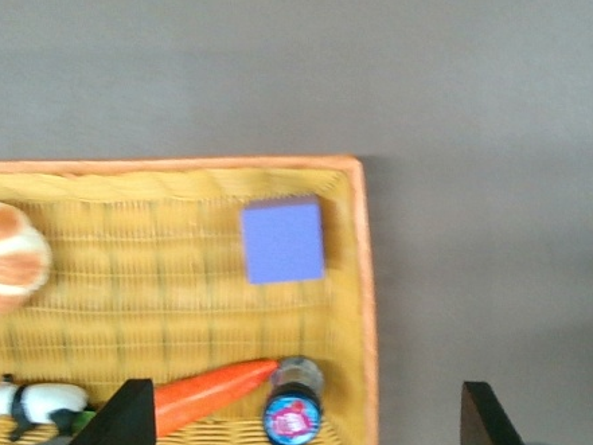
**Question:** Would a 10 centimeters advance of the TCP along its approach vector fall short of the small panda seen at (x=34, y=402)?
**Answer:** Yes.

**Question:** Would a 60 centimeters advance of the TCP along its approach vector fall short of the carrot seen at (x=213, y=393)?
**Answer:** No.

**Question:** How far left or right should I steer the arm to line up with the small panda seen at (x=34, y=402)?
**Answer:** 26.1 centimeters to the left.

**Question:** Which side would I find the carrot seen at (x=213, y=393) on relative to my fingers, left or right?
**Answer:** Left.

